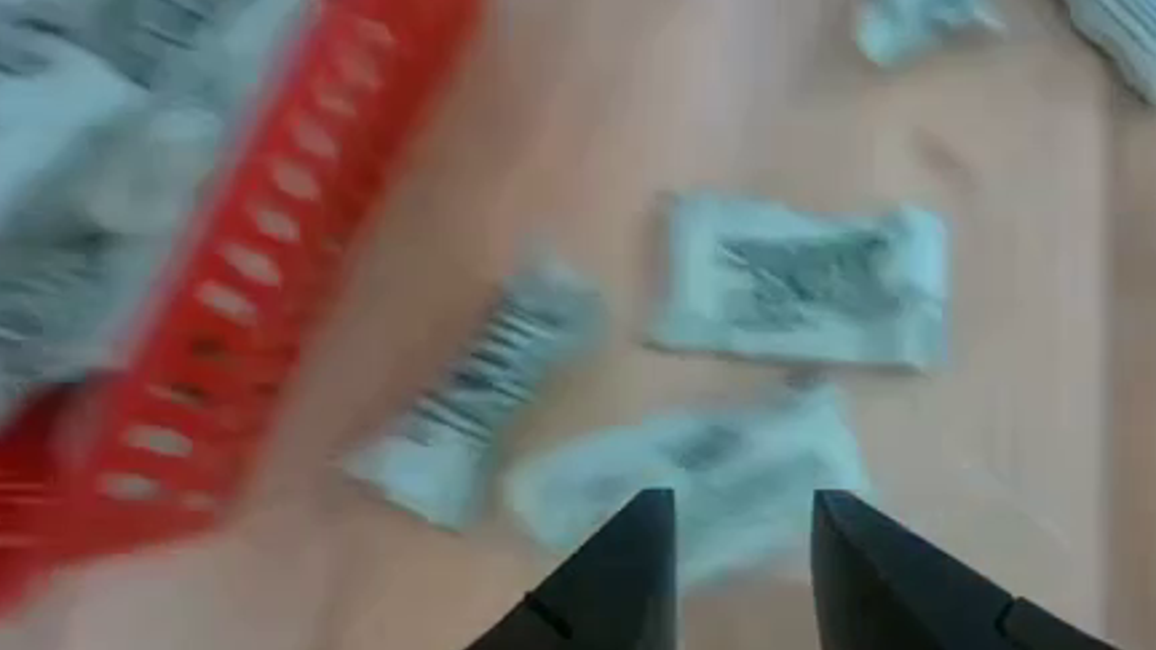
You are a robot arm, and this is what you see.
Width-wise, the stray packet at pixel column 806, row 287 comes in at 2.8 cm.
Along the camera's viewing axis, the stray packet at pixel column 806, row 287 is 16.2 cm out.
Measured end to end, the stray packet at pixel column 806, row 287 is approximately 5.1 cm.
